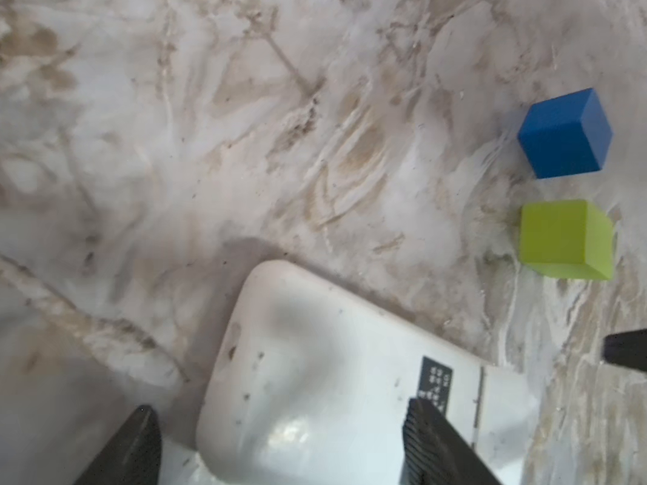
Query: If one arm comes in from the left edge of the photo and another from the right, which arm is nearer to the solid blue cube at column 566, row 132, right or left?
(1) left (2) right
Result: 2
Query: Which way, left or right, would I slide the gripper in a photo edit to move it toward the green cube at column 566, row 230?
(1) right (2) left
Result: 1
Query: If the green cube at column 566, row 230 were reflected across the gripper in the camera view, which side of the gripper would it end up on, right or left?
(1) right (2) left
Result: 2
